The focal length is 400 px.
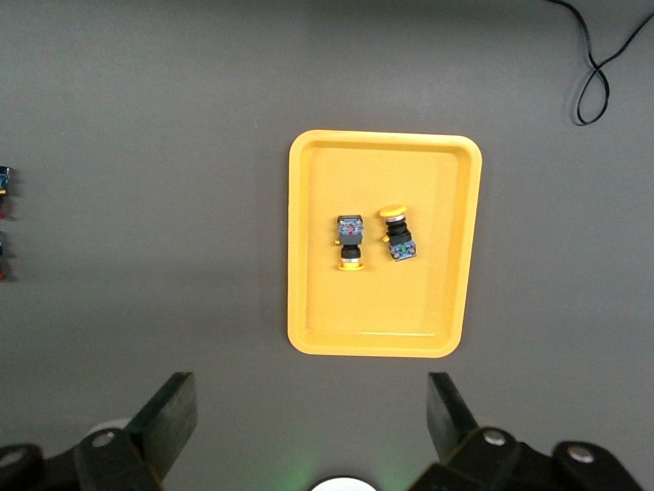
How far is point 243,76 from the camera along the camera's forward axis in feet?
1.79

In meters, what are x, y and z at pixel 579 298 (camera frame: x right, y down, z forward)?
(0.395, 0.081, 0.620)

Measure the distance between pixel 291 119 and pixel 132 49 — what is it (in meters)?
0.24

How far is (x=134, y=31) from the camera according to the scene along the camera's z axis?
532 mm

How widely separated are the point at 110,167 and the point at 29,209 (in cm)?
14.6

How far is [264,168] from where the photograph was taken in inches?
22.62

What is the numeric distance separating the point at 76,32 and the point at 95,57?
0.04 meters

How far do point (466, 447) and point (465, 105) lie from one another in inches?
21.13

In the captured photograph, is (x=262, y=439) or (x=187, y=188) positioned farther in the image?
(x=262, y=439)

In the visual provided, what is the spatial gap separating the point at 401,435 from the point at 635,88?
2.096ft

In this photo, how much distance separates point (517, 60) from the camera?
0.54 meters

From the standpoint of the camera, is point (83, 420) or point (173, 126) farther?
point (83, 420)

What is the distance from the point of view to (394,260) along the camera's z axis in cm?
58.1

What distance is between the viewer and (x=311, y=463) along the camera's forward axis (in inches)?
27.40

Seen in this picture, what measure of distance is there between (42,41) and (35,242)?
28.9 centimetres

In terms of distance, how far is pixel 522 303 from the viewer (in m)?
0.62

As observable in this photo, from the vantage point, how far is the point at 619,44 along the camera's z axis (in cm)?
53.3

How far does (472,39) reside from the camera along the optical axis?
532 millimetres

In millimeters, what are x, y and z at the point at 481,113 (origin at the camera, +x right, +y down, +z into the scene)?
(214, -189, 555)

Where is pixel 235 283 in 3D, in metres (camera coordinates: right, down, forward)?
(-0.147, 0.058, 0.617)

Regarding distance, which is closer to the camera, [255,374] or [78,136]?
[78,136]
